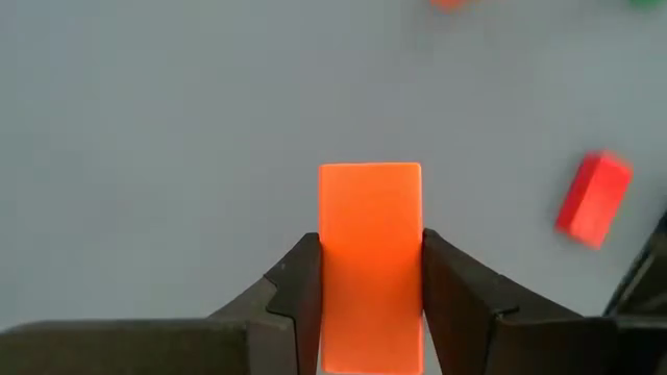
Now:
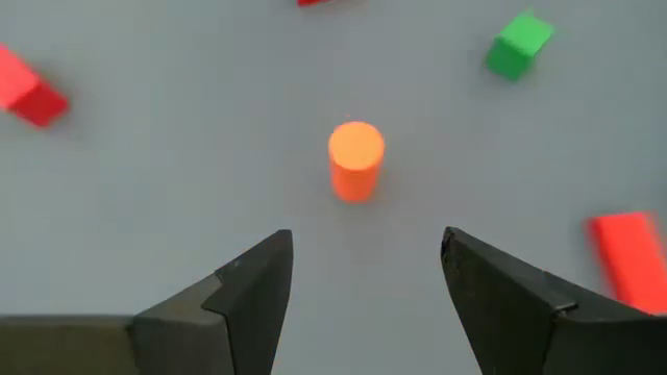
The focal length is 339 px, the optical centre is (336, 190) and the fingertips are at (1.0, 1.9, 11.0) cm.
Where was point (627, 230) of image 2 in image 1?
[609, 179]
